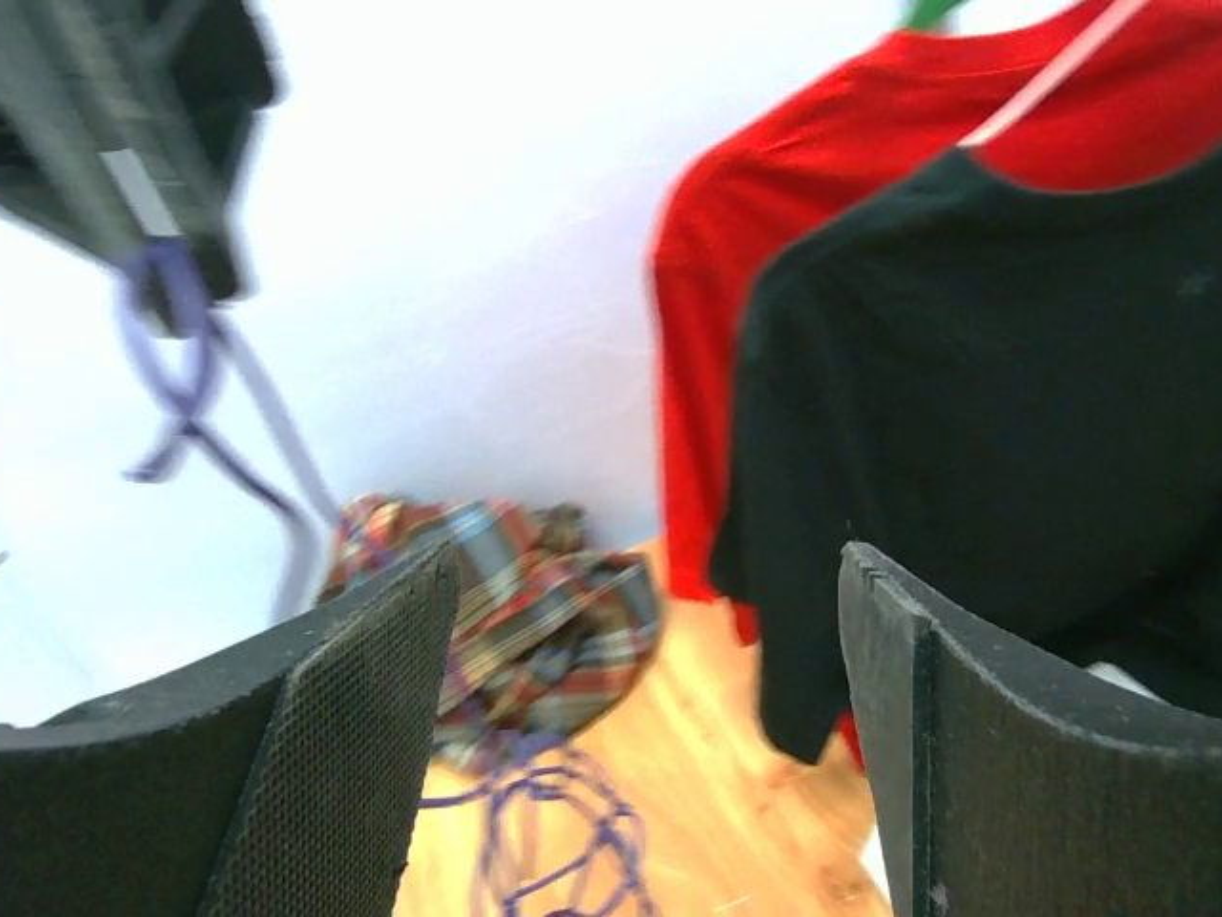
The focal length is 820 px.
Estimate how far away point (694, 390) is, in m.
0.48
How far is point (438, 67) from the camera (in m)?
0.64
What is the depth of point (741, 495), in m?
0.41
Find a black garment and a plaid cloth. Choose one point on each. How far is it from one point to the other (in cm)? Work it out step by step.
Black garment: pixel (1093, 396), depth ≈ 41.1 cm
Plaid cloth: pixel (558, 625), depth ≈ 62.5 cm
Difference across the image ≈ 34.1 cm
Depth difference = 62.5 − 41.1 = 21.4 cm
Straight-line distance = √(difference across the image² + depth difference²) = √(34.1² + 21.4²) = 40.3 cm
